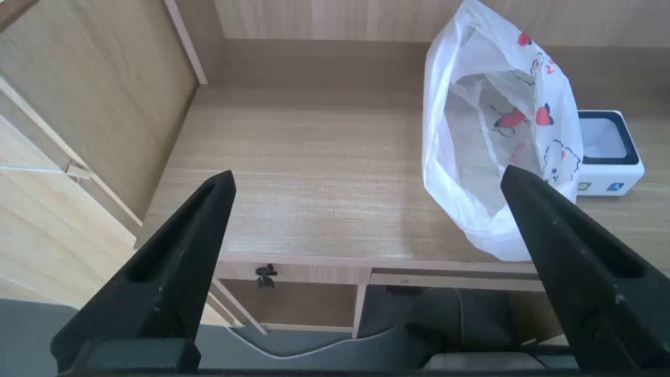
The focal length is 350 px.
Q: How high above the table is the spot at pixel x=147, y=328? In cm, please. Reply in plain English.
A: Its height is 34.5 centimetres.
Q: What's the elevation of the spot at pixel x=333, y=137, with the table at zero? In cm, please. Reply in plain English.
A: It's 0.0 centimetres up.
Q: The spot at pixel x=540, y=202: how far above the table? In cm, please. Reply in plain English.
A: It's 33.2 centimetres up.
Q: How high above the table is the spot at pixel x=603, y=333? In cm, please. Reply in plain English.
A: Its height is 33.6 centimetres.
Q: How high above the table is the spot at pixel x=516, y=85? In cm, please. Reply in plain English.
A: It's 6.7 centimetres up.
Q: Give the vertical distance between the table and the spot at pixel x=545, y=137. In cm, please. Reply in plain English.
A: Its height is 8.0 centimetres.
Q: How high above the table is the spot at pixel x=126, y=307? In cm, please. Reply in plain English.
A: Its height is 34.5 centimetres.
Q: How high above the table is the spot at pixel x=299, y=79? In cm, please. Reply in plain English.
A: It's 0.0 centimetres up.
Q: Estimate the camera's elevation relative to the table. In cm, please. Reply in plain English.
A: The camera is at 41.8 centimetres.
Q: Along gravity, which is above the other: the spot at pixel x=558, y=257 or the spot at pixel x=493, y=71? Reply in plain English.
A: It's the spot at pixel x=558, y=257.
